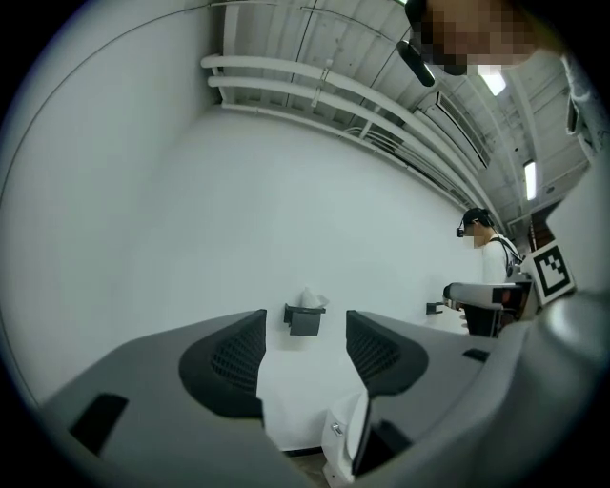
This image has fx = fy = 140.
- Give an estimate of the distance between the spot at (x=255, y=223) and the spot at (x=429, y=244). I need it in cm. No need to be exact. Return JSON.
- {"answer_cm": 148}
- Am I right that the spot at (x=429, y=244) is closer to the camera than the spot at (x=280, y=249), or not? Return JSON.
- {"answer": false}
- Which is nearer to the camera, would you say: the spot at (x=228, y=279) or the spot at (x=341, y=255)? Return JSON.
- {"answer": "spot at (x=228, y=279)"}
